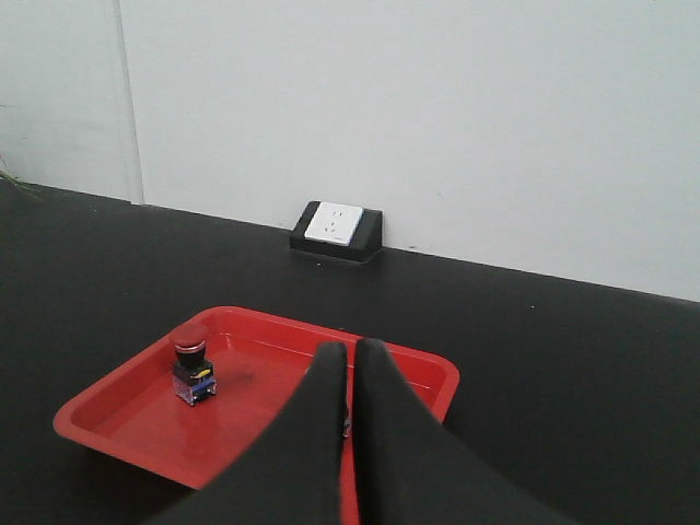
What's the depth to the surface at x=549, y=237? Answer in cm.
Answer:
86.9
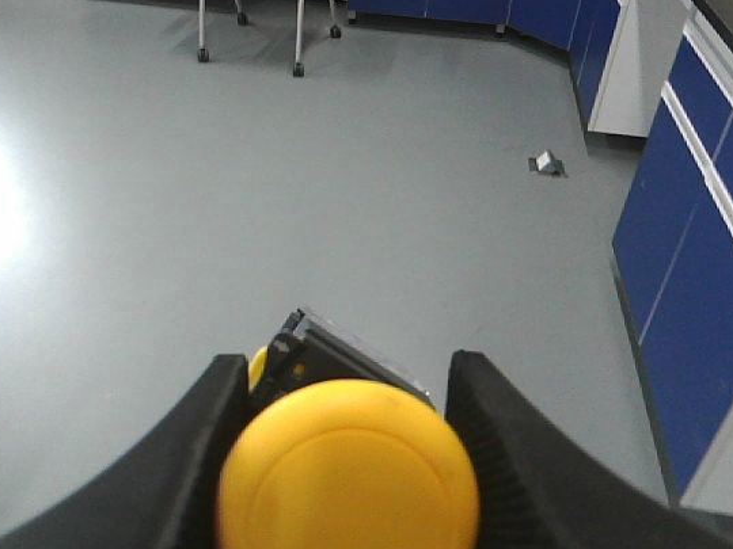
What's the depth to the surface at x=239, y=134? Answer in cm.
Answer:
235.1
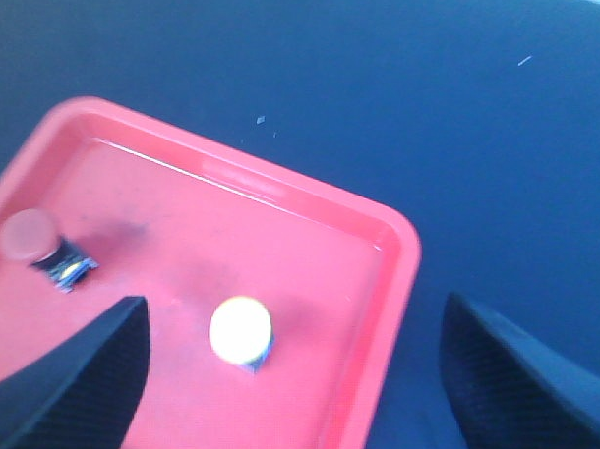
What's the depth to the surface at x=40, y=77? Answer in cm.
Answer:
47.9
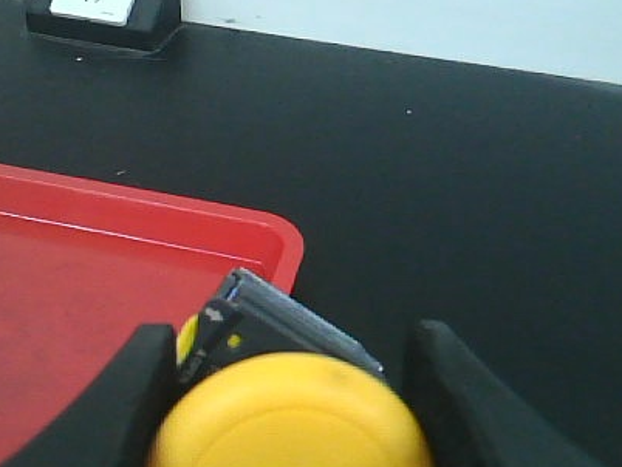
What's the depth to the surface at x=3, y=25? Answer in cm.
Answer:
83.4
